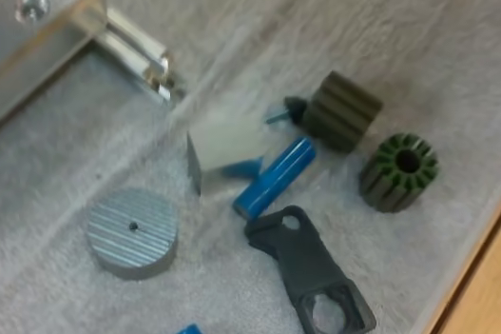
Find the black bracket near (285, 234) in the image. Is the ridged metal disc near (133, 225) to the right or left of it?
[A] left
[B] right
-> A
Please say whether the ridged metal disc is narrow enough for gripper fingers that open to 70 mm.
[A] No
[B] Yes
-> B
